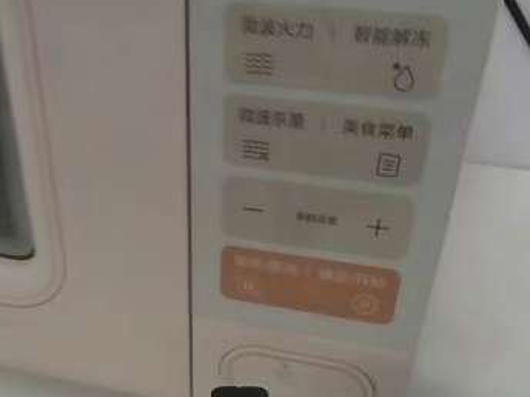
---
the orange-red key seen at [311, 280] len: 5.9 cm.
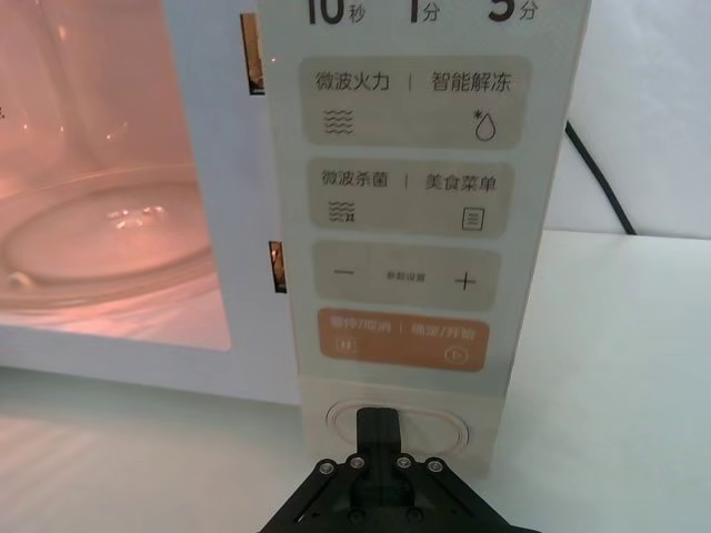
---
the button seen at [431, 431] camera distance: 17.9 cm.
